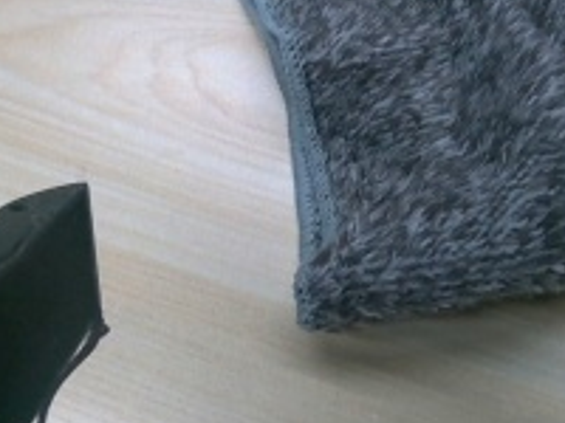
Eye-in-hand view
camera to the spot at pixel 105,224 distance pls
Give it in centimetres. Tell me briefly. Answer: Roughly 18.8cm from the viewpoint.
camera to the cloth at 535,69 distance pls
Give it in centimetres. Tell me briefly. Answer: Roughly 14.4cm from the viewpoint.
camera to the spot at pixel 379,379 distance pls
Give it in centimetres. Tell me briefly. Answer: Roughly 15.7cm from the viewpoint.
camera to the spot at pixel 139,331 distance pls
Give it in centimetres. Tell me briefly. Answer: Roughly 17.3cm from the viewpoint.
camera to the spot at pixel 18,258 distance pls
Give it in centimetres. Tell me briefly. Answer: Roughly 7.3cm from the viewpoint.
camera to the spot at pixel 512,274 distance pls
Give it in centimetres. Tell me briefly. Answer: Roughly 13.3cm from the viewpoint.
